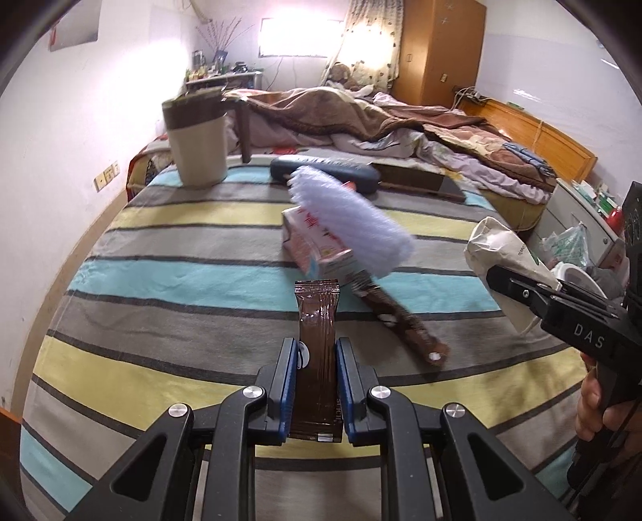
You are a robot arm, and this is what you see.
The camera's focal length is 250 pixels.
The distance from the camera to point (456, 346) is 16.3 centimetres.
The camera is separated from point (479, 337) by 16.9 centimetres.
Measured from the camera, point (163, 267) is 19.0 centimetres away.
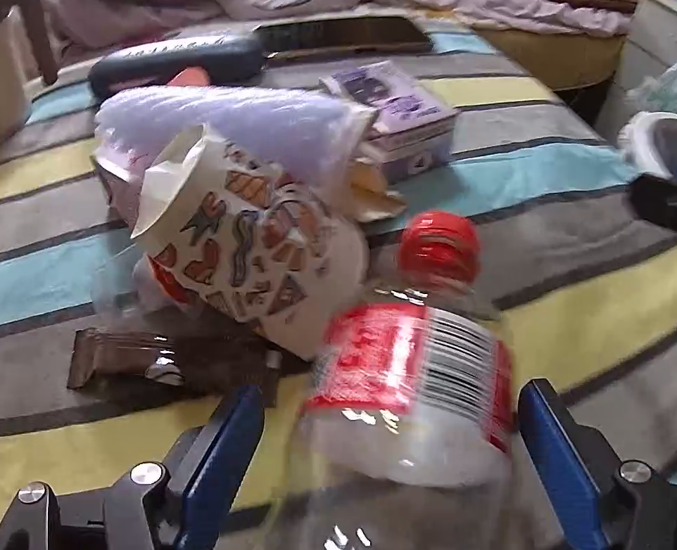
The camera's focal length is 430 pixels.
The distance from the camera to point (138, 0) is 61.4 centimetres.
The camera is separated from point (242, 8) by 69.3 centimetres.
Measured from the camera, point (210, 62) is 29.2 centimetres away.
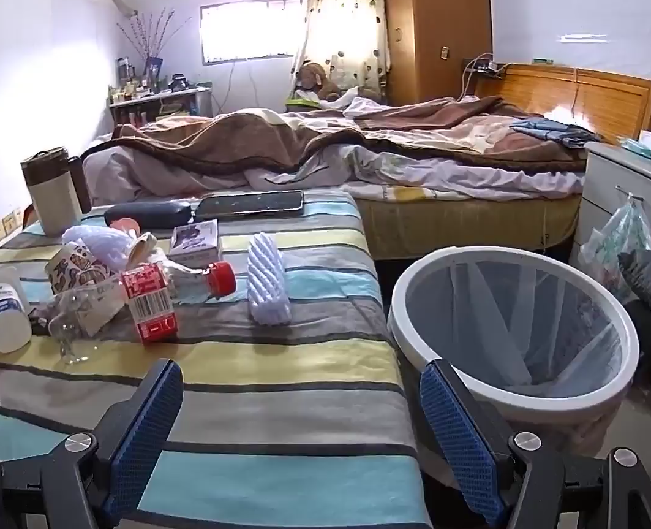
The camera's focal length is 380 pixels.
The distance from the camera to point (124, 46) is 240.3 centimetres.
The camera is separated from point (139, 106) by 248.2 centimetres.
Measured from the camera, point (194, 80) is 271.6 centimetres away.
